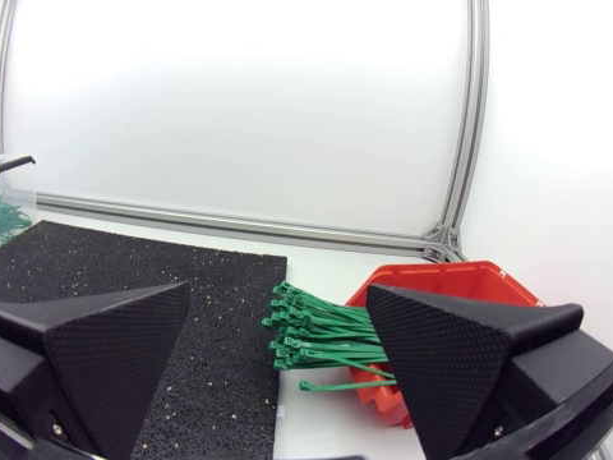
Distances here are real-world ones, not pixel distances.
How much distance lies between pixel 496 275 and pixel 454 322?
34.6cm

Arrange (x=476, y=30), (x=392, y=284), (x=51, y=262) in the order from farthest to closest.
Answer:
1. (x=476, y=30)
2. (x=51, y=262)
3. (x=392, y=284)

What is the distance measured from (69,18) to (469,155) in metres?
1.05

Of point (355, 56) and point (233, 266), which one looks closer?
point (233, 266)

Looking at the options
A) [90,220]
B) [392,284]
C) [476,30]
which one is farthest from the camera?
[90,220]

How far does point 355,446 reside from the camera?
0.22m

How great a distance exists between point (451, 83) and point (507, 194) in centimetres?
27.7

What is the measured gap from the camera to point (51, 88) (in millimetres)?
474

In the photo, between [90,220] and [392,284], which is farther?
[90,220]

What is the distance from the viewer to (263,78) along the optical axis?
52.5cm

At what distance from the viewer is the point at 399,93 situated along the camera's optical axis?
546 millimetres

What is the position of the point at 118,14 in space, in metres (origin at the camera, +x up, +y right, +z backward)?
(0.501, -0.428, -0.426)

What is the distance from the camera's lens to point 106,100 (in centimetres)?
51.2

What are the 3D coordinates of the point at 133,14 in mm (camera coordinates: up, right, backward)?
(488, -383, -433)

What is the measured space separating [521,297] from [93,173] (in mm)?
885

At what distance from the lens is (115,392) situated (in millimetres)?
59

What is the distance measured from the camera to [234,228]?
1.990 ft

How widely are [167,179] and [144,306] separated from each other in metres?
0.60

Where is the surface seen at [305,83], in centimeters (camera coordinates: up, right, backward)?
(29.4, 0.3, -53.4)

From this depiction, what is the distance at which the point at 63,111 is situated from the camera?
0.51m

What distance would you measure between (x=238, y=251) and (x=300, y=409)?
0.33m

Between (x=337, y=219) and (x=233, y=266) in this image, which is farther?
(x=337, y=219)

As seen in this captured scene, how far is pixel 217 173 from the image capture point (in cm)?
59.9
